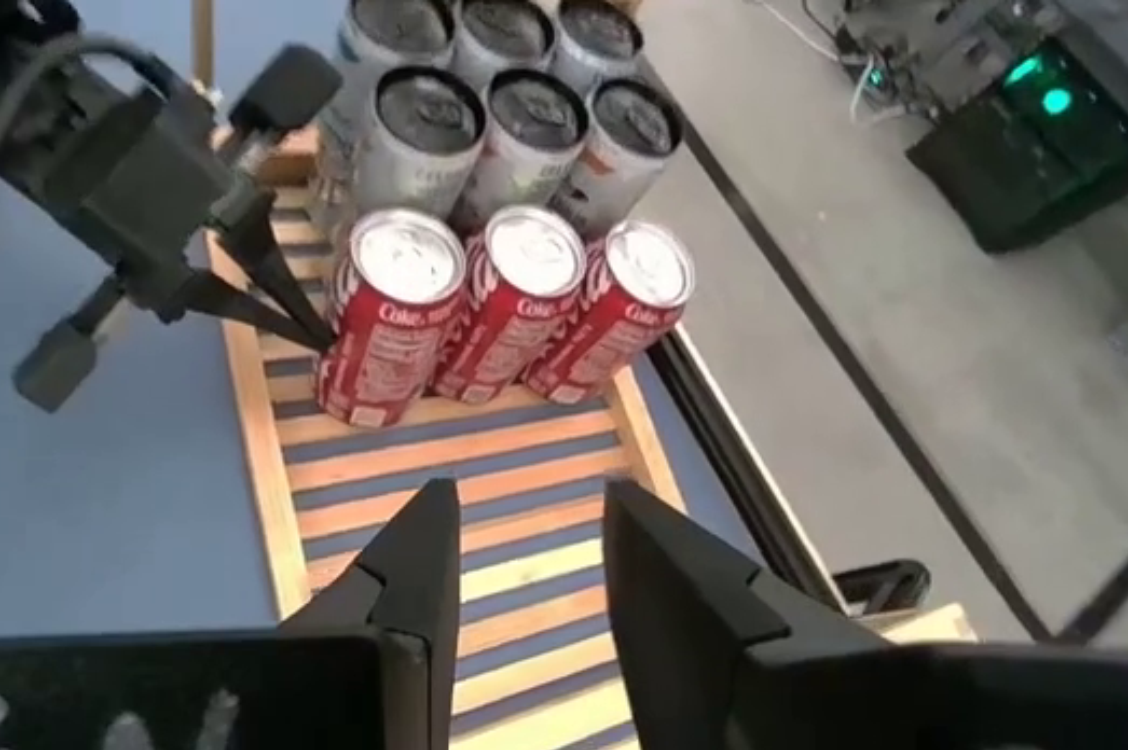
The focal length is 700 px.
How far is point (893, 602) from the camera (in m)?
0.436
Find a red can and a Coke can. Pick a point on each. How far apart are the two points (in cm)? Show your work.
Red can: pixel (525, 255), depth ≈ 34.5 cm
Coke can: pixel (402, 266), depth ≈ 32.4 cm
Gap across the image ≈ 5.9 cm
Depth gap = 34.5 - 32.4 = 2.1 cm
Total distance = sqrt(gap across the image^2 + depth gap^2) = sqrt(5.9^2 + 2.1^2) = 6.3 cm
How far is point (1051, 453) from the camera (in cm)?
180.1
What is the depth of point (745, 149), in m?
1.937
